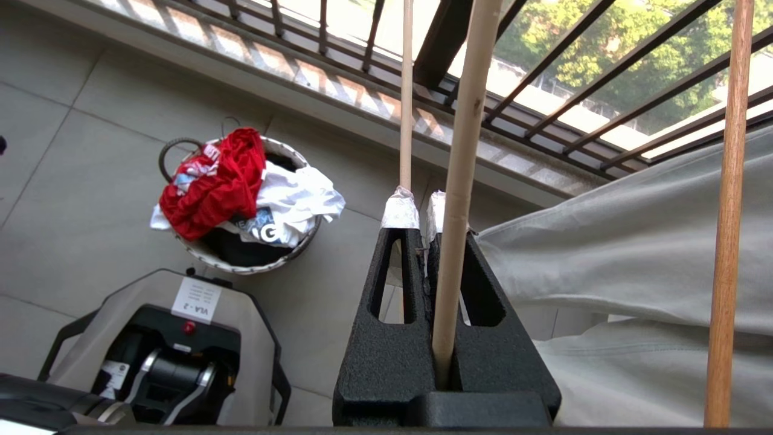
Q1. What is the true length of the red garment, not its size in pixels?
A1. I'd say 255 mm.

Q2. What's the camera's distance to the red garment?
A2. I'd estimate 868 mm.

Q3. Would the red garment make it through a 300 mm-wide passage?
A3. Yes.

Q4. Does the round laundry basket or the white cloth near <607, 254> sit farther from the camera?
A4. The round laundry basket is the more distant one.

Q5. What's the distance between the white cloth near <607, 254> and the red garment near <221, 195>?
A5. 755 mm

